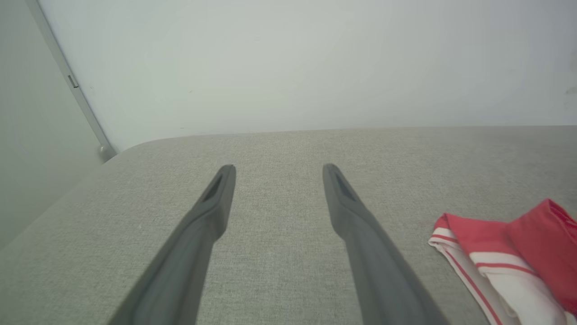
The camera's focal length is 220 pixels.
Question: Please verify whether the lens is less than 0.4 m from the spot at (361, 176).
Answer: yes

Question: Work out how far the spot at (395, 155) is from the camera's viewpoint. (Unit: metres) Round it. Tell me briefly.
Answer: Around 0.34 m.

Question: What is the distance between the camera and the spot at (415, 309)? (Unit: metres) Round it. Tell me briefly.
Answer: Approximately 0.05 m.

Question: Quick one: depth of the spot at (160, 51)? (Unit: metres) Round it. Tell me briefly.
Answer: Approximately 0.57 m.

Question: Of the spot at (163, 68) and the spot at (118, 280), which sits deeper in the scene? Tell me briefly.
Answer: the spot at (163, 68)

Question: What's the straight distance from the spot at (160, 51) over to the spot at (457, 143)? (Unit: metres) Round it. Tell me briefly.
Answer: Roughly 0.71 m in a straight line.

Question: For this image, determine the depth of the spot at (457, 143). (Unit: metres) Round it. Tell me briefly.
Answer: About 0.36 m.

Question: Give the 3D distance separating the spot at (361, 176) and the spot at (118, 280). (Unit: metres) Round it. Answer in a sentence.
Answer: The distance is about 0.29 m.

